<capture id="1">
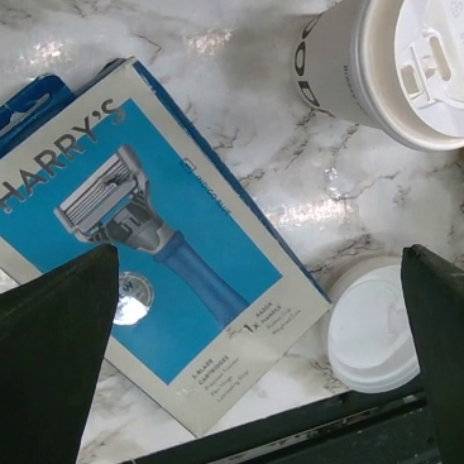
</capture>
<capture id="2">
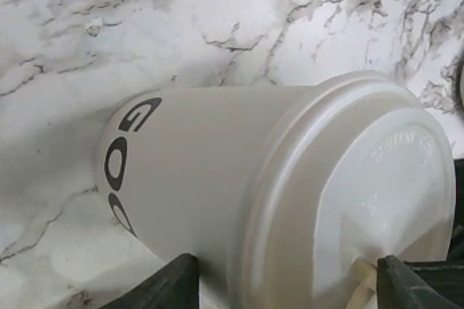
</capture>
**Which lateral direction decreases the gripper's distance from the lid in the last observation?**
Right.

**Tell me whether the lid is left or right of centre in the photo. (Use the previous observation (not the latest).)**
Right.

